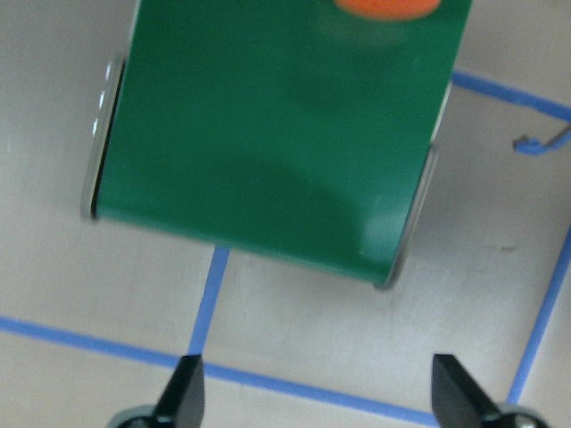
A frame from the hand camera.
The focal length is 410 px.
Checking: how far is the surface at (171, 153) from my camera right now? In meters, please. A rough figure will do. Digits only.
0.20

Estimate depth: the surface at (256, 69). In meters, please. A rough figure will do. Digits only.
0.19

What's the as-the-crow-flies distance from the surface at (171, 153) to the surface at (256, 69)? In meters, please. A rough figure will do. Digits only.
0.06

